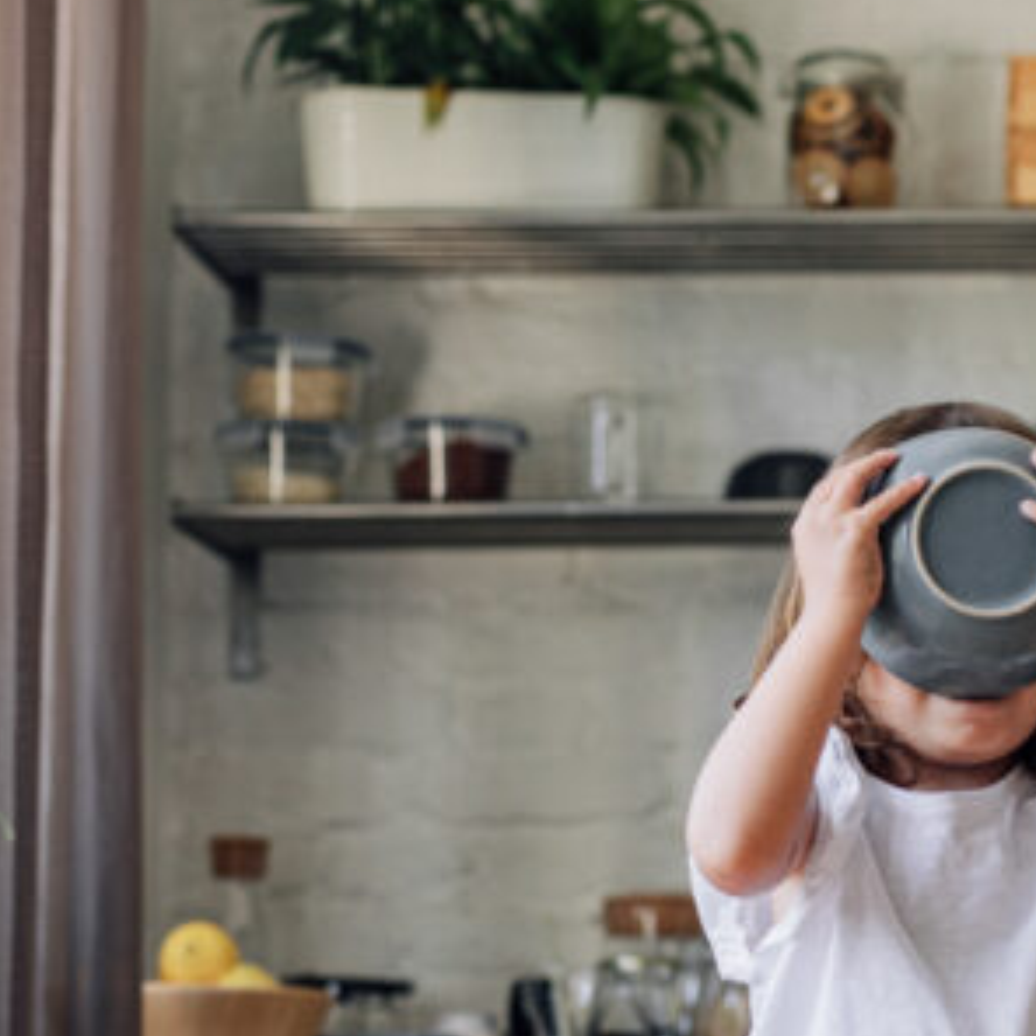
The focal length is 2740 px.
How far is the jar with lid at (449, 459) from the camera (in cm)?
306.8
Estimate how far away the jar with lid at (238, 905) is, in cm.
321.5
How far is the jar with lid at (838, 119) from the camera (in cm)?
309.4
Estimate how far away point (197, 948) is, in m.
2.771
